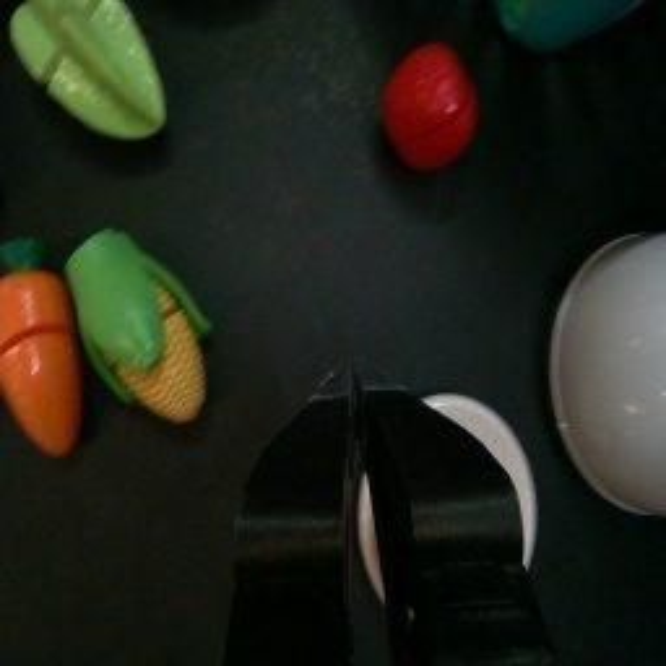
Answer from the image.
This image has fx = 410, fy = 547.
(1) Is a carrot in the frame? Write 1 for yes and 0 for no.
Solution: 1
